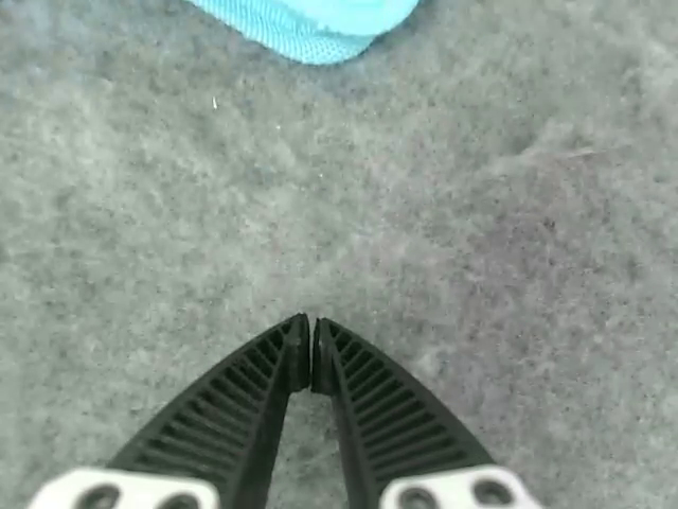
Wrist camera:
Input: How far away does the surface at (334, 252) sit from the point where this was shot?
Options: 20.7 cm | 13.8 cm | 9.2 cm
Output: 13.8 cm
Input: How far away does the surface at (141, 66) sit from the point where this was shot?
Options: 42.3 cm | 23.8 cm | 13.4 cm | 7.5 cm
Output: 13.4 cm
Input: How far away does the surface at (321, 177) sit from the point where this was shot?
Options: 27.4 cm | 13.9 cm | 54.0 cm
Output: 13.9 cm
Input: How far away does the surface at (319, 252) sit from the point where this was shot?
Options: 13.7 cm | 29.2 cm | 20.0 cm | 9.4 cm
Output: 13.7 cm
